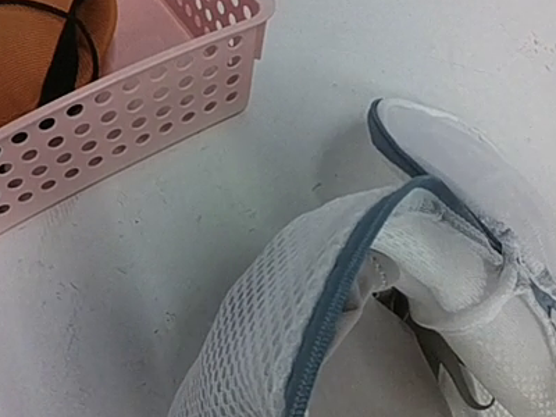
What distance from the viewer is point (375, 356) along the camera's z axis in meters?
0.221

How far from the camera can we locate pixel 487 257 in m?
0.153

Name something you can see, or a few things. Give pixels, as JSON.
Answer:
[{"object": "dark strap", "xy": [452, 363]}]

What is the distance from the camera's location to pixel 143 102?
0.763ft

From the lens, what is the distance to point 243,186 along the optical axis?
0.277 meters

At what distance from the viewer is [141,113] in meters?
0.239

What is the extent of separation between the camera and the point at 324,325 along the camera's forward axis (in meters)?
0.086

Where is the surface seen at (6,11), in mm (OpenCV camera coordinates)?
(-166, -119, 240)

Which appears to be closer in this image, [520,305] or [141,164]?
[520,305]

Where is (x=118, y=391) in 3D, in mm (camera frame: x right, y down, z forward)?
(-79, 91, 216)

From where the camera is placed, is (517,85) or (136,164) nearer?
(136,164)

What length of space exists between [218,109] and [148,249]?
93 mm

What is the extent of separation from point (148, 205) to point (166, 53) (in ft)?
0.303

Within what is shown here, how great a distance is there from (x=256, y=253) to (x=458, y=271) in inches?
5.14

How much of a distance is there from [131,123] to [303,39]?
0.161m

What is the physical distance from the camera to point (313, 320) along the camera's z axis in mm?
89

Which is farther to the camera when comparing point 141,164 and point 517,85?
point 517,85

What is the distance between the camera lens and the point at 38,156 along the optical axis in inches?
8.51
